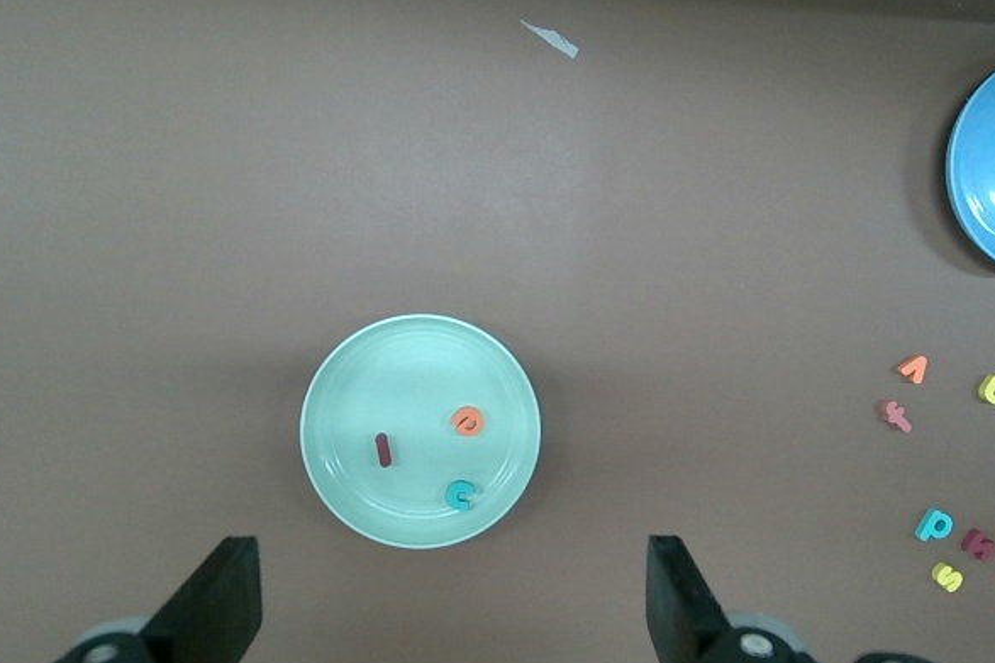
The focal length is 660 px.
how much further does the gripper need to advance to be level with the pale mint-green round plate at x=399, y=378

0.393 metres

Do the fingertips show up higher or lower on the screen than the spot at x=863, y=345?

lower

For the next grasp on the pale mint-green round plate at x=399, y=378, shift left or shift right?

left

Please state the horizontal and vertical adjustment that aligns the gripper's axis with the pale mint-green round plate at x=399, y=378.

0.073 metres left, 0.037 metres down

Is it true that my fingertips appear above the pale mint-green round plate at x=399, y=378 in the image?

no

